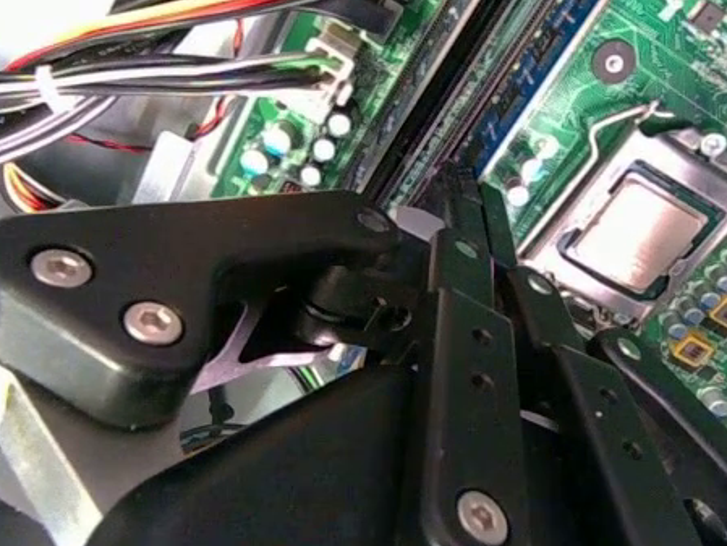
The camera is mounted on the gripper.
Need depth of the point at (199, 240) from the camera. 94 mm
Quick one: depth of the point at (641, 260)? 193 mm
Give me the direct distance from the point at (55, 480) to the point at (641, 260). 172 mm
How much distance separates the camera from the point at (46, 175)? 221 mm
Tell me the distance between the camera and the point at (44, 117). 141 mm
